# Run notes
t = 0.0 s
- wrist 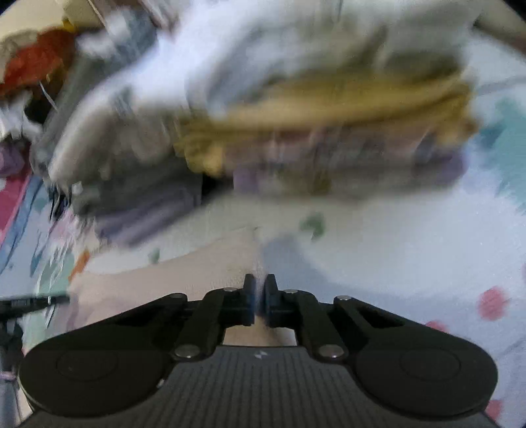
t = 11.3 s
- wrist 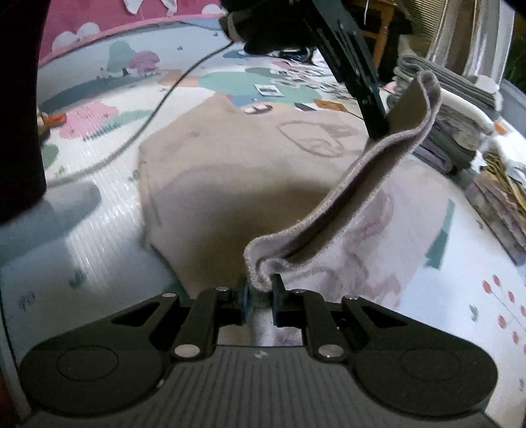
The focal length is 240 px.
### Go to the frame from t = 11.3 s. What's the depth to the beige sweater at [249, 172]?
32.3 centimetres

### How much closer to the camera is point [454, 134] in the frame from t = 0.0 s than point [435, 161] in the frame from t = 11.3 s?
33.7 centimetres

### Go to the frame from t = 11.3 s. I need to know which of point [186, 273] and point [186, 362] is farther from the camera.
point [186, 273]

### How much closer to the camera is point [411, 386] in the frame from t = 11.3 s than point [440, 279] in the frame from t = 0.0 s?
9.0 centimetres

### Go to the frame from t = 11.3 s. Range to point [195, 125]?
40.2 centimetres

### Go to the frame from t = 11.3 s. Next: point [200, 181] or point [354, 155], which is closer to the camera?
point [200, 181]

